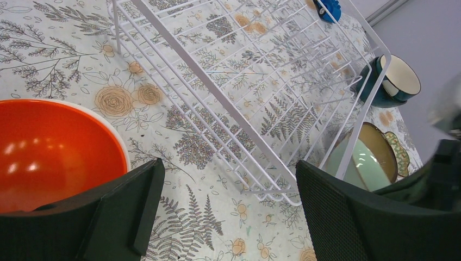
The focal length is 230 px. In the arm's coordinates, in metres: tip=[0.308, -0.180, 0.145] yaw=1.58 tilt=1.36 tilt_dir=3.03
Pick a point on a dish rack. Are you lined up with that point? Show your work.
Dish rack: at (253, 81)
Where the gripper would land if lowered straight down: (167, 197)
Gap right in the picture ≈ 0.120 m
Gap up in the picture ≈ 0.202 m
Picture right, in the arm's axes = (cos(yaw), sin(yaw)) = (cos(1.58), sin(1.58)) = (-0.009, 1.000)
Picture up, in the arm's axes = (-sin(yaw), cos(yaw)) = (-1.000, -0.009)
Move = gap right × picture right + gap up × picture up = 0.120 × (-0.009, 1.000) + 0.202 × (-1.000, -0.009) = (-0.203, 0.118) m
Goal = tip + move = (0.308, -0.180) + (-0.203, 0.118) = (0.105, -0.062) m
Length of the move = √((-0.203)² + 0.118²) = 0.235 m
Lined up (within 0.02 m)? 0.235 ≥ 0.02, so no
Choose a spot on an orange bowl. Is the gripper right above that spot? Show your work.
Orange bowl: at (64, 153)
Where the gripper would land if lowered straight down: (167, 197)
Gap right in the picture ≈ -0.100 m
Gap up in the picture ≈ 0.022 m
Picture right, in the arm's axes = (cos(yaw), sin(yaw)) = (cos(1.58), sin(1.58)) = (-0.009, 1.000)
Picture up, in the arm's axes = (-sin(yaw), cos(yaw)) = (-1.000, -0.009)
Move = gap right × picture right + gap up × picture up = -0.100 × (-0.009, 1.000) + 0.022 × (-1.000, -0.009) = (-0.021, -0.100) m
Goal = tip + move = (0.308, -0.180) + (-0.021, -0.100) = (0.287, -0.280) m
Length of the move = √((-0.021)² + (-0.100)²) = 0.102 m
Lined up (within 0.02 m)? 0.102 ≥ 0.02, so no
